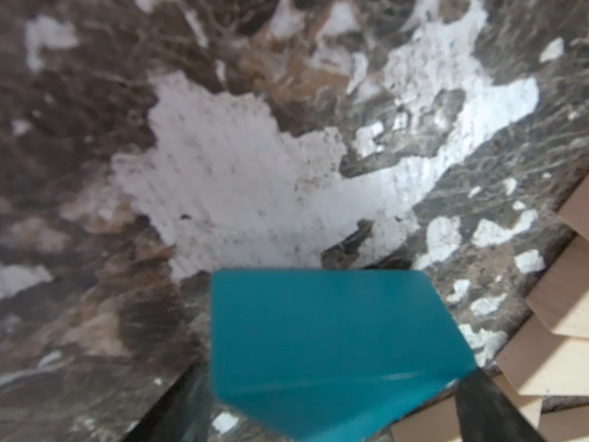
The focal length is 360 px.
Question: How far into the scene is the surface at (186,182), counting from the camera?
Answer: 74 mm.

Question: Given 30 mm, is the blue triangle at (327,340) nearer the camera than that? Write 1 for yes and 0 for no.
Answer: 0

Question: What's the camera depth reading for the surface at (199,399)?
Answer: 89 mm.

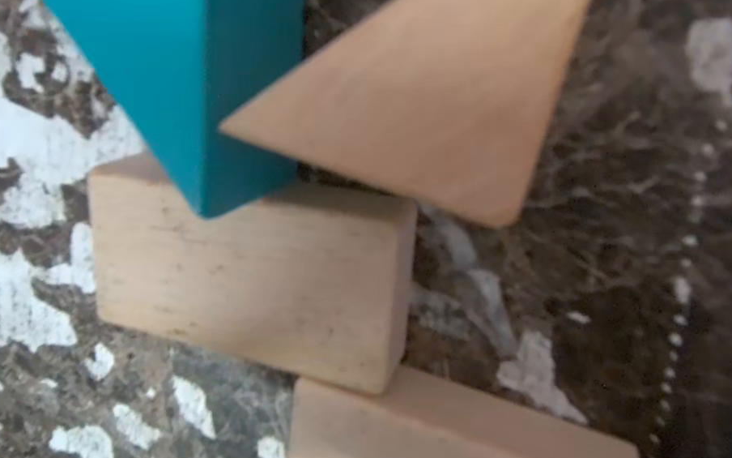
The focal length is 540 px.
Question: How far into the scene is the surface at (565,341), counting from the camera?
Answer: 96 mm.

Question: Given 94 mm, is the tan triangle at (447,67) nearer the camera than that? Write 1 for yes and 0 for no.
Answer: 1

Question: What's the camera depth reading for the tan rectangle at (256,280)?
Answer: 97 mm.

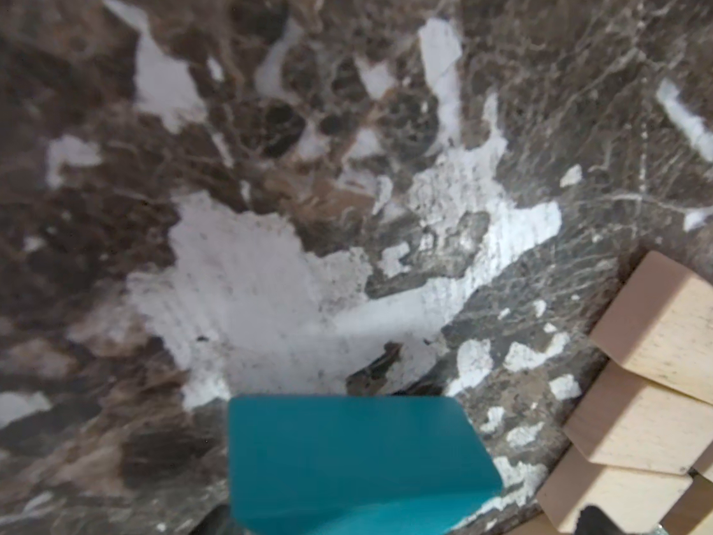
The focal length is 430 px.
Question: How far into the scene is the blue triangle at (357,469), counting from the camera?
Answer: 85 mm.

Question: Given 200 mm, is the surface at (30,215) nearer the camera than that? Write 1 for yes and 0 for no.
Answer: 1

Question: What's the camera depth reading for the surface at (685,77)?
Answer: 92 mm.

